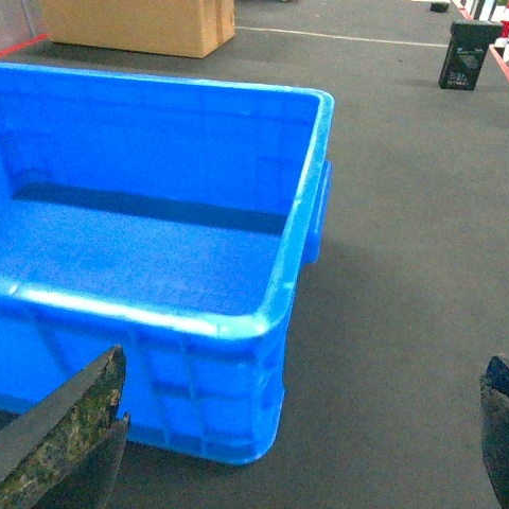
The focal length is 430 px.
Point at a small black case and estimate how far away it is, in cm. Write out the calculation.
Location: (468, 58)
Opposite edges: (447, 50), (485, 59)
Apparent size = √((485 − 447)² + (59 − 50)²) = 39 px
Physical size ≈ 8.6 cm
Distance = focal length × physical size ÷ apparent size = 430 × 8.6 ÷ 39 = 94.8 cm
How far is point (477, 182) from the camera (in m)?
0.66
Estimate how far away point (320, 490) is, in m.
0.31
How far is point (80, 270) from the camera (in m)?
0.48
